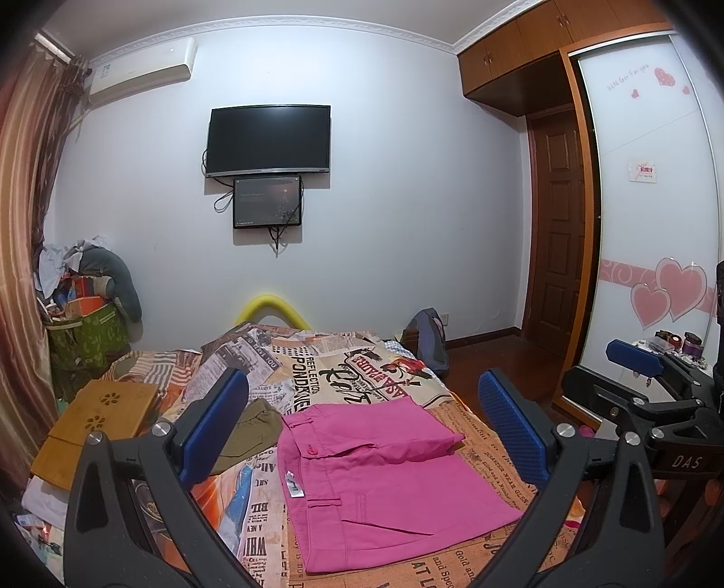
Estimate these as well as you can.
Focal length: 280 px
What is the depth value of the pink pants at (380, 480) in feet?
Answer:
1.2 ft.
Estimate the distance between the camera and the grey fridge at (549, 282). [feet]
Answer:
Not in view.
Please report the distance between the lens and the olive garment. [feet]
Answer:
1.8 ft.
